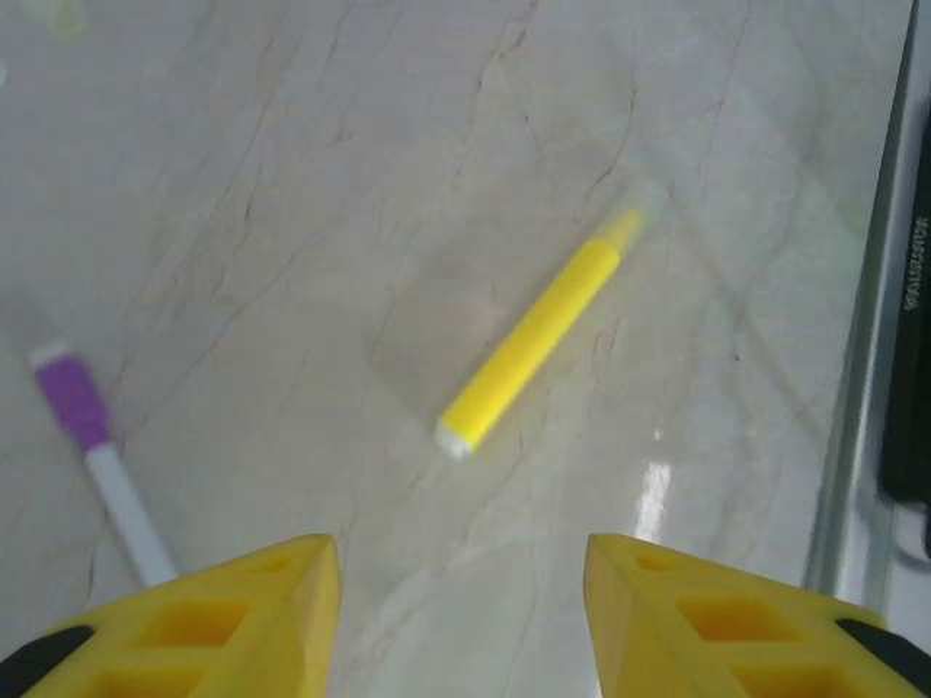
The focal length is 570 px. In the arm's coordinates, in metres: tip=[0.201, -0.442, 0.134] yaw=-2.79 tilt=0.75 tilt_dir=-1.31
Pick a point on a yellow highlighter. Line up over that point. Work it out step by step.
Yellow highlighter: pixel (480, 406)
Spot straight below the gripper: (433, 543)
Offset right in the picture ≈ 0.017 m
Offset up in the picture ≈ 0.047 m
Picture right, in the arm's axes = (cos(yaw), sin(yaw)) = (cos(-2.79), sin(-2.79)) = (-0.939, -0.344)
Picture up, in the arm's axes = (-sin(yaw), cos(yaw)) = (0.344, -0.939)
Move = offset right × picture right + offset up × picture up = 0.017 × (-0.939, -0.344) + 0.047 × (0.344, -0.939) = (0.000, -0.050) m
Goal = tip + move = (0.201, -0.442) + (0.000, -0.050) = (0.201, -0.492) m
Length of the move = √(0.000² + (-0.050)²) = 0.050 m
Lined up to begin with (within 0.02 m)? 0.050 ≥ 0.02, so no
